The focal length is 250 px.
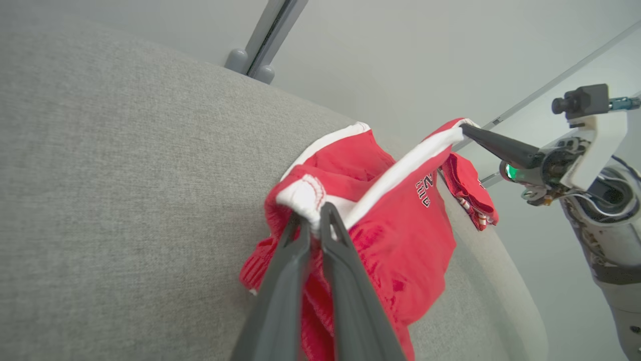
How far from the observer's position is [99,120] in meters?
0.141

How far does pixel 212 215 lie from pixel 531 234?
1368 mm

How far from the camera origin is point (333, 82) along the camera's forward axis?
67.4 cm

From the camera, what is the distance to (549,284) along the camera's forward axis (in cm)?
102.2

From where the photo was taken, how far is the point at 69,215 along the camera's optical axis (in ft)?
0.354

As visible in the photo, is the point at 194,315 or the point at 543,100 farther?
the point at 543,100

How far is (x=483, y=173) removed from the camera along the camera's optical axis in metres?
1.207

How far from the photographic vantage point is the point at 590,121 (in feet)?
0.752

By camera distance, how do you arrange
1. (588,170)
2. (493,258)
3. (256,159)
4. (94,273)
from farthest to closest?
1. (493,258)
2. (588,170)
3. (256,159)
4. (94,273)

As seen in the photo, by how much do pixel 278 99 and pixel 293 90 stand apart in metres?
0.411

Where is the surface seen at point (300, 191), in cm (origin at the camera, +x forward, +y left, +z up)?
(9.5, 0.7, 0.0)

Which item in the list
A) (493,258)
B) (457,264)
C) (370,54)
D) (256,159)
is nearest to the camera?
(256,159)

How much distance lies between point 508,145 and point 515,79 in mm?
877

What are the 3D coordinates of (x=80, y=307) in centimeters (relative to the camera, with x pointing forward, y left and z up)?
(9.5, 9.6, -4.7)

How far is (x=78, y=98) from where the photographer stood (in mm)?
141

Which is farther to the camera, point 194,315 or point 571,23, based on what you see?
point 571,23

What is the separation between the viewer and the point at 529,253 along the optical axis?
41.87 inches

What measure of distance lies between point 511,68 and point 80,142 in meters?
1.120

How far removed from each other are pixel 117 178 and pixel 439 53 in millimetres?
809

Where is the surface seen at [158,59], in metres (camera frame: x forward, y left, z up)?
(0.205, 0.137, 0.112)

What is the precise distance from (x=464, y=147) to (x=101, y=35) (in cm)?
134.0

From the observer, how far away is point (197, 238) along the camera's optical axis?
0.137 metres

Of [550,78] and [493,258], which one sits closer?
[493,258]
